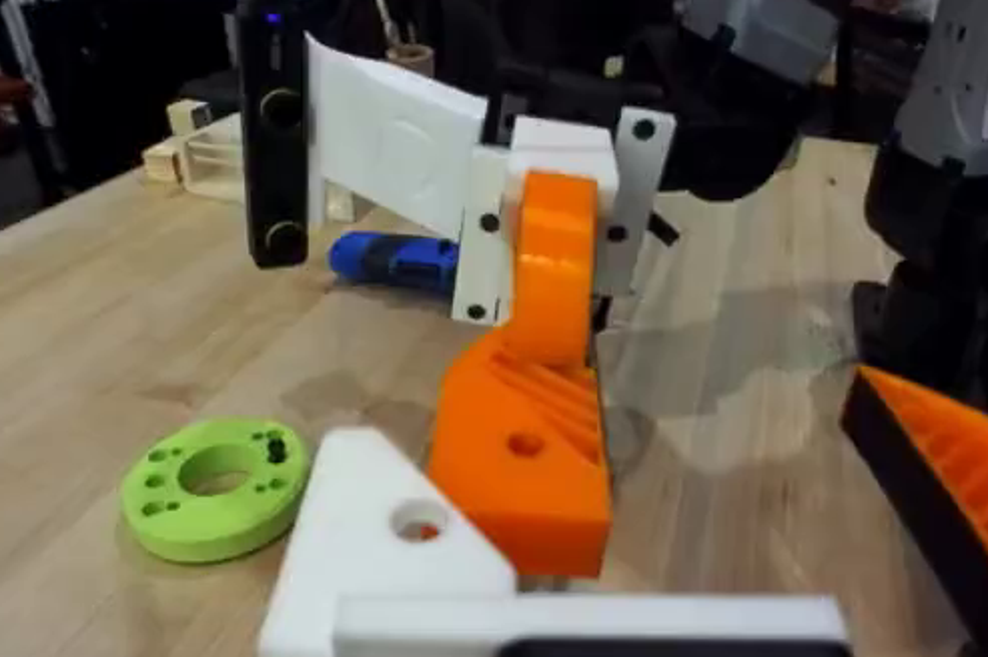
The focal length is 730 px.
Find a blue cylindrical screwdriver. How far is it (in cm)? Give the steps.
Position in the image: (393, 261)
Edges: (388, 284), (396, 235)
Span in the image = √((396 − 388)² + (284 − 235)²) = 50 px
True span ≈ 3.8 cm
Depth = focal length × true span ÷ span in the image = 730 × 3.8 ÷ 50 = 55.5 cm
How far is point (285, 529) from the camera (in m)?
0.358
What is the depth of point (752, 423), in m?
0.439
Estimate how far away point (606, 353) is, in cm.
49.6
